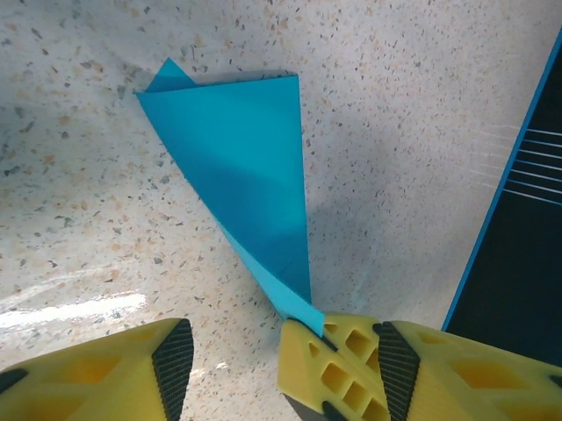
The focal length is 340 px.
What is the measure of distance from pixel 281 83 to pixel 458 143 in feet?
0.887

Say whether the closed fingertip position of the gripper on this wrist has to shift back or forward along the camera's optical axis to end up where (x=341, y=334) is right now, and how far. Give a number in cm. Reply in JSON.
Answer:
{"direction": "forward", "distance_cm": 6.6}

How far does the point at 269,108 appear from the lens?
15.7 cm

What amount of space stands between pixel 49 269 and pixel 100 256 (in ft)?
0.053

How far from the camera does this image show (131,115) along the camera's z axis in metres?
0.117

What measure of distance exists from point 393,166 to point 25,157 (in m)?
0.235

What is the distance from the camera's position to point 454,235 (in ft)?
1.507

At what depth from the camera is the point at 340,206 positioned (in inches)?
9.08

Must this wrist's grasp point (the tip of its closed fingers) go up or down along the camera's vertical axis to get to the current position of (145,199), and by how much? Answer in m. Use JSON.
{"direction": "up", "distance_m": 0.038}

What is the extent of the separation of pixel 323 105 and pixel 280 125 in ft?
0.114

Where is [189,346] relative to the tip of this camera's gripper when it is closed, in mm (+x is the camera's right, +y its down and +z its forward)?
(-27, 5, 4)

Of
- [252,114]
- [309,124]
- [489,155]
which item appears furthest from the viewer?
[489,155]

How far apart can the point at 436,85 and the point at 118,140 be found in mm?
253

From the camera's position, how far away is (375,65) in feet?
0.678

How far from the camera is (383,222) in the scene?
28.6 centimetres

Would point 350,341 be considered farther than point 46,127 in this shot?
Yes

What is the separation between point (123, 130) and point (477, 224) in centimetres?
55.4

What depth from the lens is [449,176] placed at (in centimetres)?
36.5

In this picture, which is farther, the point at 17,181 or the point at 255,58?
the point at 255,58

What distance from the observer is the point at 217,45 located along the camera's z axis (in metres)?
0.131

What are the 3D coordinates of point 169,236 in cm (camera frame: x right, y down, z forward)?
(-4.7, 1.1, 14.4)

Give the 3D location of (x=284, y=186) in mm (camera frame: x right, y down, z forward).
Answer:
(2, -13, 182)

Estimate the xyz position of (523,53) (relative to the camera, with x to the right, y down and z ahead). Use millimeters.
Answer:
(299, -193, 417)

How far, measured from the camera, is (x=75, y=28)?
9.8 cm

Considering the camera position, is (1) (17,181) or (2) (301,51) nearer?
(1) (17,181)

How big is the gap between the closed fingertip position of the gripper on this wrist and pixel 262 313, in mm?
119

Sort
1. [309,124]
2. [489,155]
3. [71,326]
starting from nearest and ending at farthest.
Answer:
1. [71,326]
2. [309,124]
3. [489,155]
